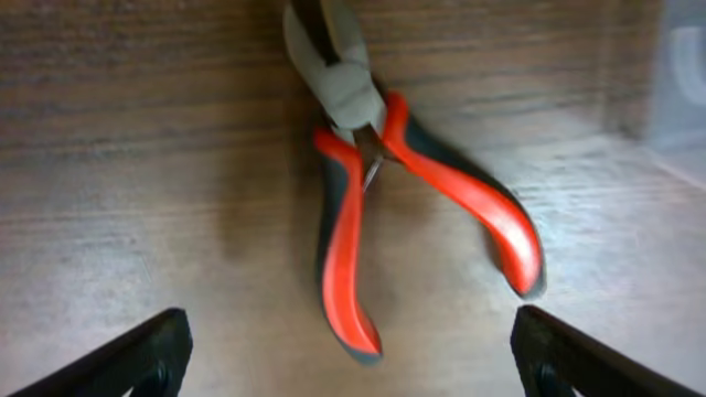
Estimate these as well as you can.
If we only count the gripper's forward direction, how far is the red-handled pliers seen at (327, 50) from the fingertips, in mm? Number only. 15
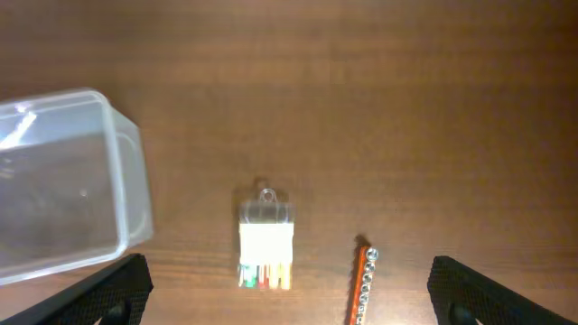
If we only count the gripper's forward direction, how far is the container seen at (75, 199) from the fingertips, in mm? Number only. 268
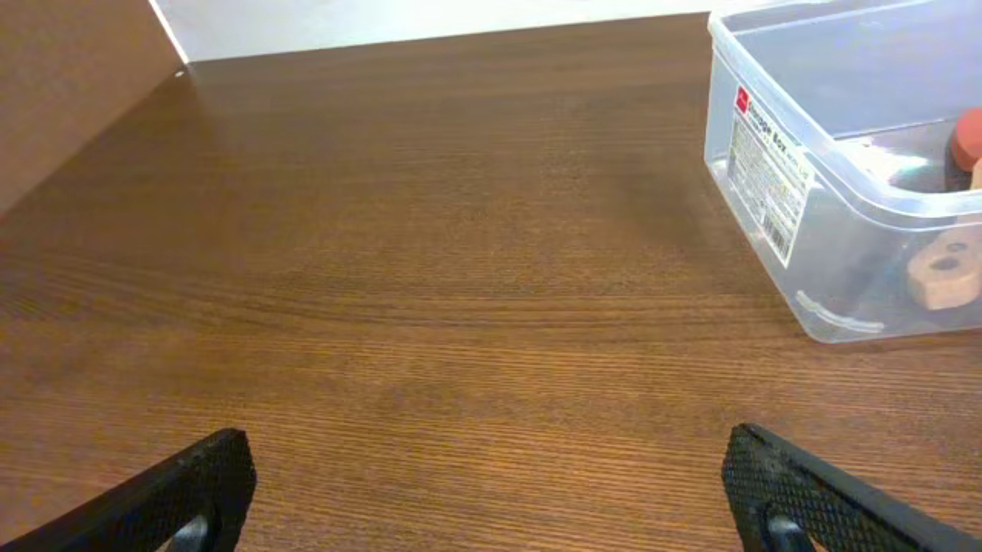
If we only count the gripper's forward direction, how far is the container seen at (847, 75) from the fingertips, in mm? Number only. 262
